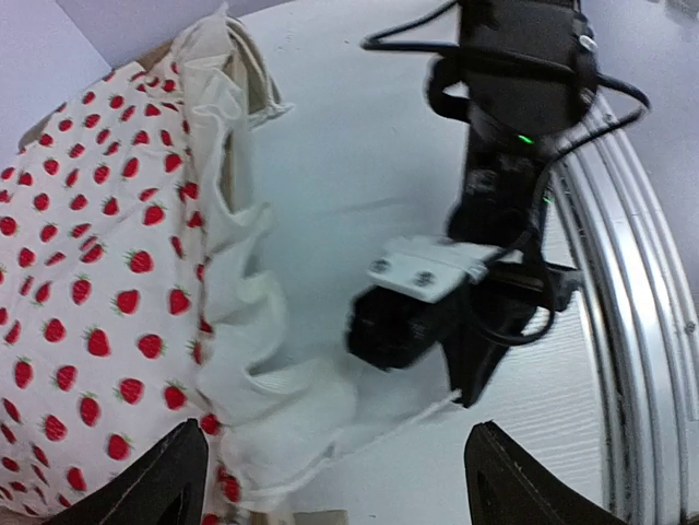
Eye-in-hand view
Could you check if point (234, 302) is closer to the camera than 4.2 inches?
no

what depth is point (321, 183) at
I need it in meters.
about 0.40 meters

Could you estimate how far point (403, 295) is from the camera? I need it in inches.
about 6 inches

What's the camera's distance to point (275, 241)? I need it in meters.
about 0.39 meters

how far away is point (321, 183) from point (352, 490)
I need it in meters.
about 0.31 meters

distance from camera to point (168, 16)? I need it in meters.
about 0.61 meters

